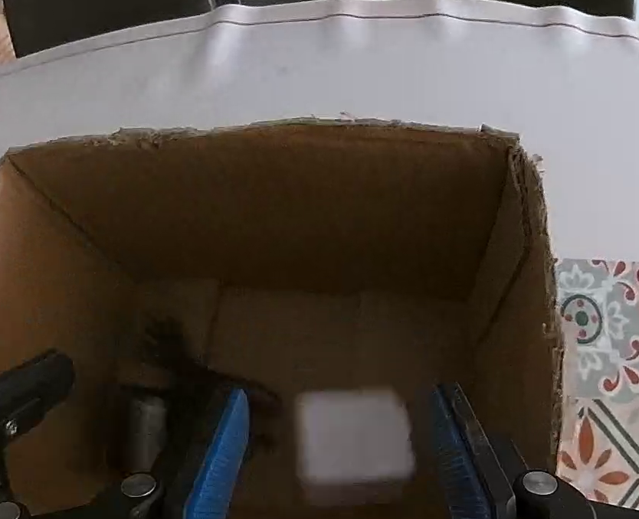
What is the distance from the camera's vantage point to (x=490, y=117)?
1.126 feet

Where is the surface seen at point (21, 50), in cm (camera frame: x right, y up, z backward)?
(-46.5, 32.7, -57.6)

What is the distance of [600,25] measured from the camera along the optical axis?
0.380 meters

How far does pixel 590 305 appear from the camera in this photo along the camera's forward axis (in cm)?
26.3

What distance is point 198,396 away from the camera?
25.9 centimetres

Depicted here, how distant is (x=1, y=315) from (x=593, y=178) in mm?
386

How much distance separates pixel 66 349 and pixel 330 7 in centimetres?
40.0

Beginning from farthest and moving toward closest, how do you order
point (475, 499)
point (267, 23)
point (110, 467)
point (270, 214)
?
point (267, 23) → point (110, 467) → point (270, 214) → point (475, 499)

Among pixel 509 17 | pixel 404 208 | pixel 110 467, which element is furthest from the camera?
pixel 509 17

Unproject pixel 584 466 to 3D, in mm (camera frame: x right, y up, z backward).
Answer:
(152, -119, -221)

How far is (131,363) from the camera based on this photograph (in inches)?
11.01

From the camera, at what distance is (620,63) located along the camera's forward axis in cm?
35.4

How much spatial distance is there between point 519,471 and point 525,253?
7.8cm

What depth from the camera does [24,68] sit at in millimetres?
519

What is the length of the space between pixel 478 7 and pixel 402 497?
0.436 meters

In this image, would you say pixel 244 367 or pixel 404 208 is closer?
pixel 404 208

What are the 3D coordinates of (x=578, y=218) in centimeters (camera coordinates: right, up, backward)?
(17.9, 3.0, -29.2)

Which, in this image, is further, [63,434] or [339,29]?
[339,29]

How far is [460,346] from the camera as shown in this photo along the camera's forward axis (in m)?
0.250

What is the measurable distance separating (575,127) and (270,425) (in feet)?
1.032

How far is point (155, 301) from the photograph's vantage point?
0.963ft

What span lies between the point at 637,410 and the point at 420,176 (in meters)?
0.208

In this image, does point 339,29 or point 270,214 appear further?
point 339,29
